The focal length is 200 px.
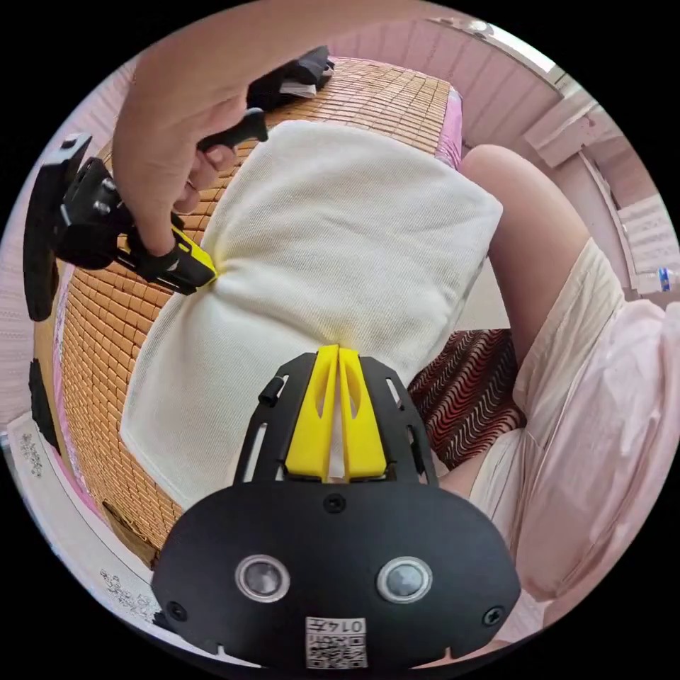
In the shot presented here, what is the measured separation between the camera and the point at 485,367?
335mm

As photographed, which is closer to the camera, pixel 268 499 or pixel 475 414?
pixel 268 499

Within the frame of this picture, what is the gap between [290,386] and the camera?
0.295 feet

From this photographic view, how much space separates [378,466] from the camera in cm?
6.1

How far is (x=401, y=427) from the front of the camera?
74 mm

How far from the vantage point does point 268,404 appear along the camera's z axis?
8.1cm

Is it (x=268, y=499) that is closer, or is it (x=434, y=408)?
(x=268, y=499)

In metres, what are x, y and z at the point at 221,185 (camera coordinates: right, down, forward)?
(-0.179, -0.240, 0.203)

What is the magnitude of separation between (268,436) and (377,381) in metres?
0.056

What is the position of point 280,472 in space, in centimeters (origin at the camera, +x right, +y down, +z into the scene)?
(-2.1, 4.3, 5.9)

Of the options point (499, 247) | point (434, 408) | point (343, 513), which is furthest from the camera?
point (434, 408)

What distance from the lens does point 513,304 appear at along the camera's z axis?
216 millimetres

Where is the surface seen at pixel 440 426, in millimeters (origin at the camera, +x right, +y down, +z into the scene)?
(204, 164, 363)

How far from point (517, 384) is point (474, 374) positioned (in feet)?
0.443

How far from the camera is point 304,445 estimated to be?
6.7cm

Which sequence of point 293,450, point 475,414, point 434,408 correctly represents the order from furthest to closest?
point 434,408
point 475,414
point 293,450

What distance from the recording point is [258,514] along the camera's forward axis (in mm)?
41

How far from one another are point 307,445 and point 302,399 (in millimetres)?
22

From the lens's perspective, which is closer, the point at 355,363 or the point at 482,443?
the point at 355,363

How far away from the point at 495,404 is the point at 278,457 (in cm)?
35.4

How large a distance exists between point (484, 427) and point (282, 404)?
13.26 inches

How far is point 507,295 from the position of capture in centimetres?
22.5

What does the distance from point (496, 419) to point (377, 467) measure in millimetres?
315
